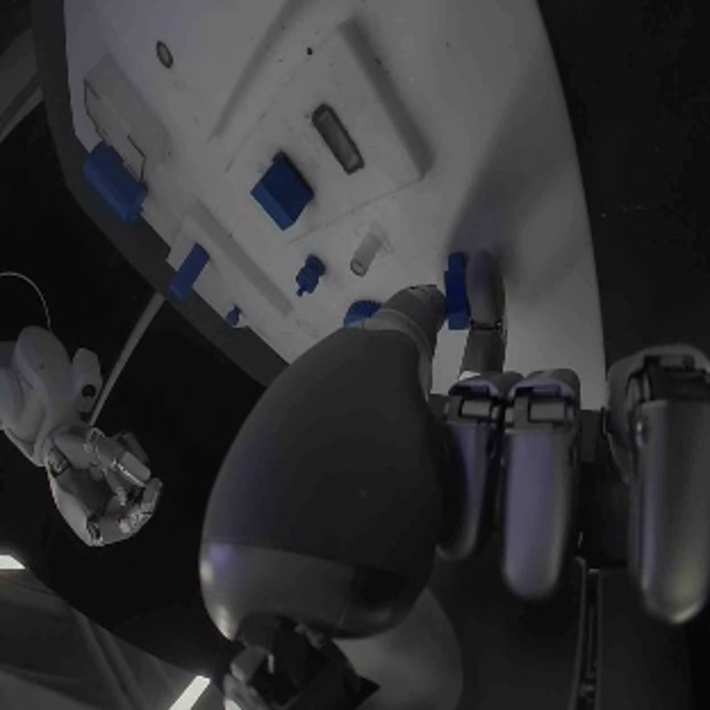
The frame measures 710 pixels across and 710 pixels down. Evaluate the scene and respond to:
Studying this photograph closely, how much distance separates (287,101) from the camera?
104 millimetres

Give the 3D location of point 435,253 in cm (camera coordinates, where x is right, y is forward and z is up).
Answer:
(3.7, 13.9, 3.9)

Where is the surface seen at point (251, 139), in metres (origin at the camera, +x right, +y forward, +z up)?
(-0.052, 0.130, 0.079)

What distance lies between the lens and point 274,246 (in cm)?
20.9

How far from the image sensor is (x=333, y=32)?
77 mm

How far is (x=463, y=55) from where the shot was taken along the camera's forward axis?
0.231 feet

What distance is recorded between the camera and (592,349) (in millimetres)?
124

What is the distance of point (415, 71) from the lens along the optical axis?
0.268 ft

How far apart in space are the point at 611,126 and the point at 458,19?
53 millimetres

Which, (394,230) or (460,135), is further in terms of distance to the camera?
(394,230)

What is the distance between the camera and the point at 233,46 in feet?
0.313

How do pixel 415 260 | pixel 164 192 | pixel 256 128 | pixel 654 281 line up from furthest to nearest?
pixel 164 192 > pixel 415 260 > pixel 256 128 > pixel 654 281

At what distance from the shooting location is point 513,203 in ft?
0.320

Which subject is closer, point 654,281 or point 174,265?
point 654,281

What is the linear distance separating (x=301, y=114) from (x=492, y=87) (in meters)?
0.071

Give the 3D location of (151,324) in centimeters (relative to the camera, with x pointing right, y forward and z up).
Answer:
(-81.7, 111.2, 8.8)

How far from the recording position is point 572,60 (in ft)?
0.179

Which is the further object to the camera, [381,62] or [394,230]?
[394,230]

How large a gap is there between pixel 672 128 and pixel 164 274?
1.920ft

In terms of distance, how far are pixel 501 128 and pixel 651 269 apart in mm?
77

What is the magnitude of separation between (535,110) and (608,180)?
3.3cm

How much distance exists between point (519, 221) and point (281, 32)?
0.109 meters

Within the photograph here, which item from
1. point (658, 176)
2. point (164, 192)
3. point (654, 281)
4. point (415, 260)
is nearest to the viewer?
point (658, 176)
